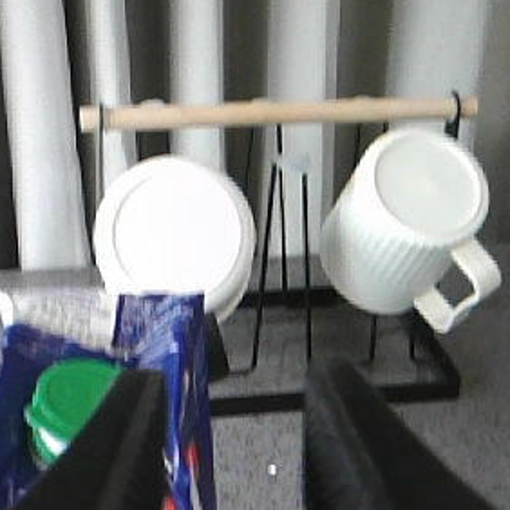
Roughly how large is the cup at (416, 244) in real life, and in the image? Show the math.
True span ≈ 11.9 cm
Opposite edges: (376, 313), (470, 152)
Span in pixels = √((470 − 376)² + (313 − 152)²) = 186 px
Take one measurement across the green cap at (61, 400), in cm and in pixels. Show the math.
True span ≈ 2.8 cm
Opposite edges: (33, 437), (93, 360)
Span in pixels = √((93 − 33)² + (437 − 360)²) = 98 px
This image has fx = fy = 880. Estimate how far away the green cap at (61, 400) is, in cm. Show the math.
Distance from the camera = focal length × true span ÷ span in pixels = 880 × 2.8 ÷ 98 = 25.1 cm
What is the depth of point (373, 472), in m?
0.084
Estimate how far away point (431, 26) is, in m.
0.685
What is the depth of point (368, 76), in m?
0.739
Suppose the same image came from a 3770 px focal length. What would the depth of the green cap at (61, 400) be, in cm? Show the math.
Distance from the camera = focal length × true span ÷ span in pixels = 3770 × 2.8 ÷ 98 = 107.7 cm
